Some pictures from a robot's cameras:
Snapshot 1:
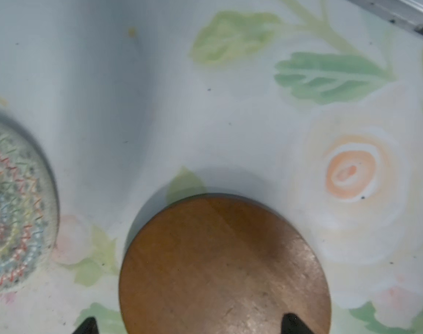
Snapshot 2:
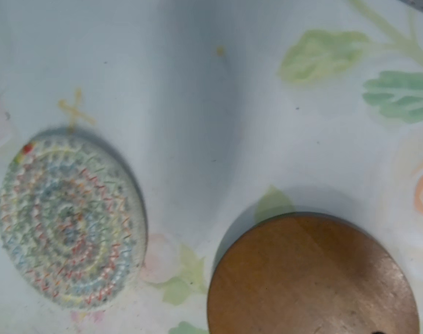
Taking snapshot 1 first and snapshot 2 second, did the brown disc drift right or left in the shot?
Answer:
Right
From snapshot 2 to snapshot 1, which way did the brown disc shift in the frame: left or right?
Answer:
Left
